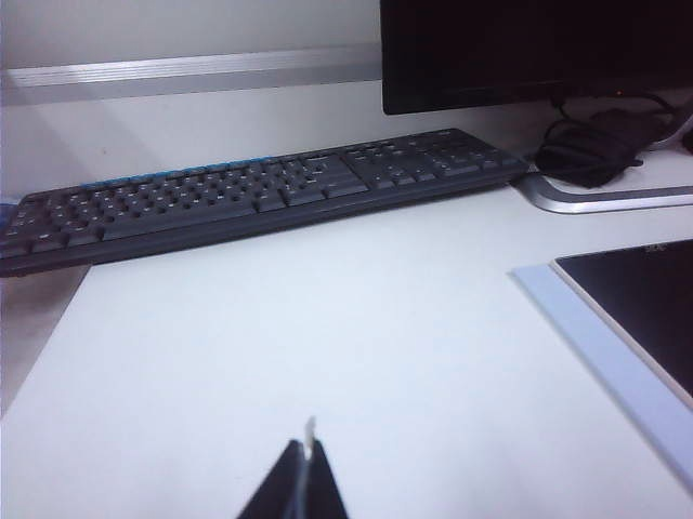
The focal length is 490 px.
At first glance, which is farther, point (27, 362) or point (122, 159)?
point (122, 159)

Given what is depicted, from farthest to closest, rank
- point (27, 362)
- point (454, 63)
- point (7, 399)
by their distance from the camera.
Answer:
point (454, 63)
point (27, 362)
point (7, 399)

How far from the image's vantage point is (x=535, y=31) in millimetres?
379

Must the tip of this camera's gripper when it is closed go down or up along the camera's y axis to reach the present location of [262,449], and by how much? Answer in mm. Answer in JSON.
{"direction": "down", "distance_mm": 45}

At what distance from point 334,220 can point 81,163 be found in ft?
1.049

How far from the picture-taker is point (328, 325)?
0.291 m

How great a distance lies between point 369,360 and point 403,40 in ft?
0.804

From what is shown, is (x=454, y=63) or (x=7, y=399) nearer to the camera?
(x=7, y=399)

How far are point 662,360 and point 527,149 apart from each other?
1.063 ft

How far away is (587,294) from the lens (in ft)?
0.987

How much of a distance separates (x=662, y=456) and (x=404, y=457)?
0.107 meters

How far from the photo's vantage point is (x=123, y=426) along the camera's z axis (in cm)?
23.3

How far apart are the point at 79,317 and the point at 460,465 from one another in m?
0.246

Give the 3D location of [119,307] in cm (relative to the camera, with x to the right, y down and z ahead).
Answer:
(-15.2, 3.0, 31.8)

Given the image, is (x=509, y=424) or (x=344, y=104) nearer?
(x=509, y=424)

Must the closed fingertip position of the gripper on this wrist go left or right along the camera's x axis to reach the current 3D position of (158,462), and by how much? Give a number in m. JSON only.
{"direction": "left", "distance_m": 0.076}

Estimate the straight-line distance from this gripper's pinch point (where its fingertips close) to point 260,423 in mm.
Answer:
145

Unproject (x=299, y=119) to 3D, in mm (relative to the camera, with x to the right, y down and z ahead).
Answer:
(-63, -159, 554)

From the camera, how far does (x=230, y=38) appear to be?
0.522 metres

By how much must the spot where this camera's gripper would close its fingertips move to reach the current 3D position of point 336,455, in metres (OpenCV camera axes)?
(0.001, 0.047, 0.119)

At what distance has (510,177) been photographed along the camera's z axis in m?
0.439

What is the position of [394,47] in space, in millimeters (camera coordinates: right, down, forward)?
(29, -161, 371)

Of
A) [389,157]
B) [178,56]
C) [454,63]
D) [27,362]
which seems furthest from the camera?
[178,56]

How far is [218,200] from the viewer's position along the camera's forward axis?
0.398m

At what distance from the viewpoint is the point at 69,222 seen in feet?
1.258

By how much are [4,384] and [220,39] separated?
1.310 feet

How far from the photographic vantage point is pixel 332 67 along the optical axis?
21.08 inches
